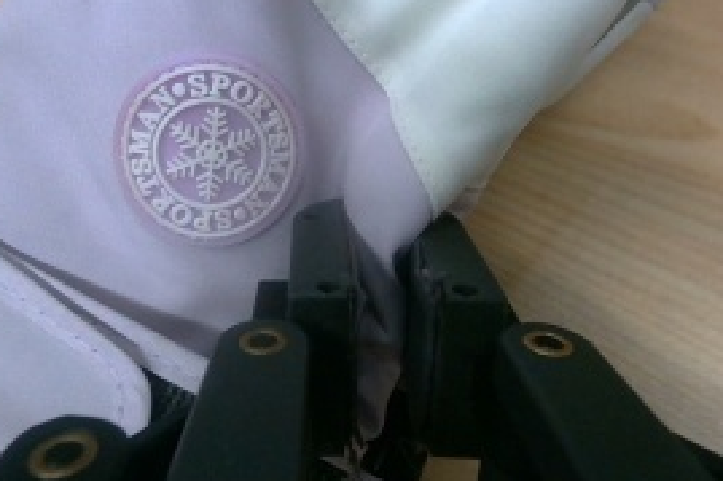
Measured across, the round emblem at pixel x=205, y=143 comes to 2.9 cm.
